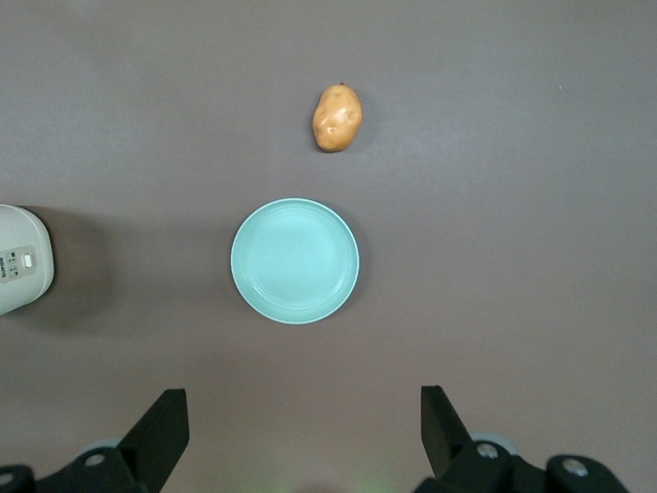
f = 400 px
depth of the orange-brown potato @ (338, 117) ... 54.2 cm
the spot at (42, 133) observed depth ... 60.0 cm
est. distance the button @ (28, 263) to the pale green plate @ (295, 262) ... 38.7 cm
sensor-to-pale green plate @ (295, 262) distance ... 62.2 cm
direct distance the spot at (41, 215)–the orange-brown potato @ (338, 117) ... 49.3 cm
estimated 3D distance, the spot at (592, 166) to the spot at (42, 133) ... 84.6 cm
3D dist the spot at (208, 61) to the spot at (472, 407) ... 69.9 cm
